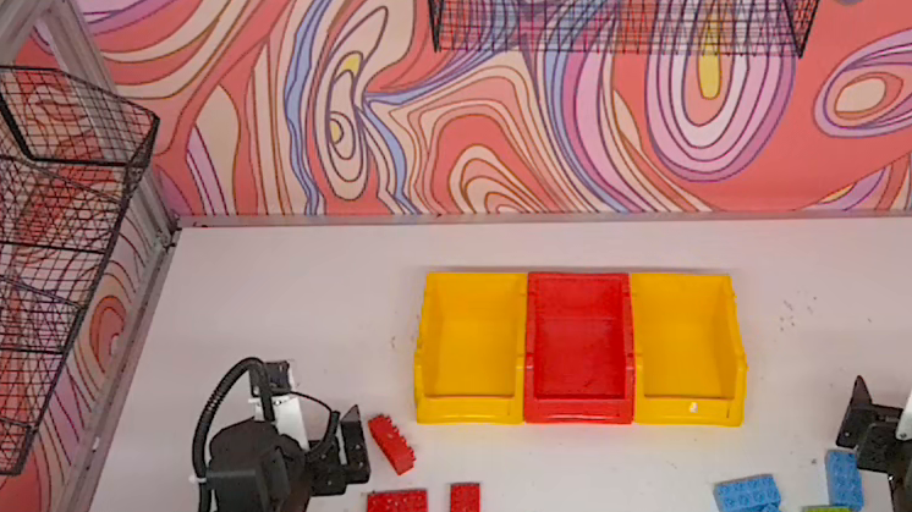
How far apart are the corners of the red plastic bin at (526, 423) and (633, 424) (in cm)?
12.0
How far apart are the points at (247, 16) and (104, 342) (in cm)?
44.8
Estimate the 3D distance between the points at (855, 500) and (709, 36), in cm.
56.9
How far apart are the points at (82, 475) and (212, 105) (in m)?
0.478
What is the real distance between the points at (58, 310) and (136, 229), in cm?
53.4
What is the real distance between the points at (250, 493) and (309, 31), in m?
0.601
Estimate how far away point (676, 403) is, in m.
0.997
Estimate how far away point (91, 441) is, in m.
1.074
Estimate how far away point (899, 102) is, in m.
1.158
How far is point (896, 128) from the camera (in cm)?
118.7
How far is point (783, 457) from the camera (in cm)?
99.9
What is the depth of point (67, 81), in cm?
84.2
